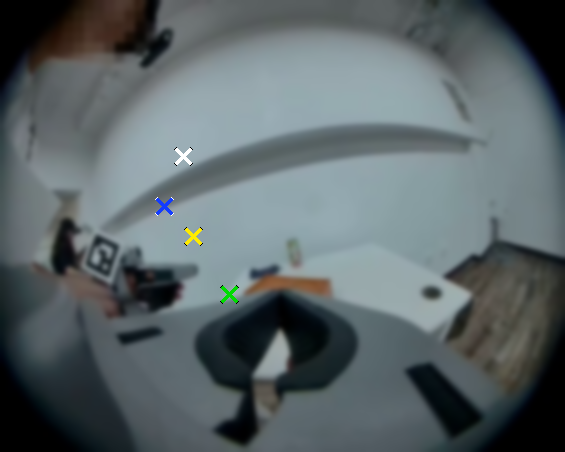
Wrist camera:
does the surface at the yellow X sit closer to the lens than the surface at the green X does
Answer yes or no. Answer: No.
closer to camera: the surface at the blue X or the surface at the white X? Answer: The surface at the white X.
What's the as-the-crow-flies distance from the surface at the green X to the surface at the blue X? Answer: 97.3cm.
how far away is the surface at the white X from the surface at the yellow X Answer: 58.0cm.
